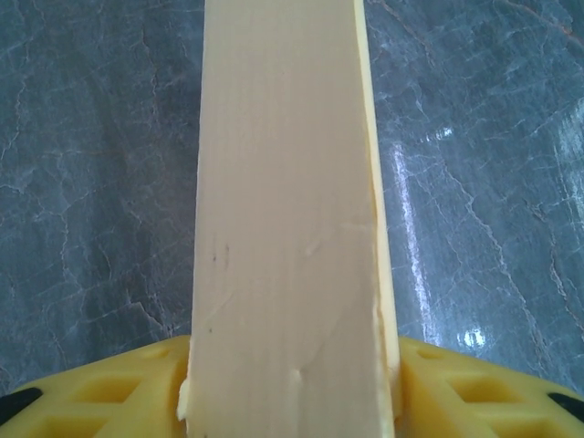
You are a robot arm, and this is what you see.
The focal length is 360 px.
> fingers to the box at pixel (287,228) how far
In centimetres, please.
3.9
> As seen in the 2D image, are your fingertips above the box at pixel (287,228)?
no
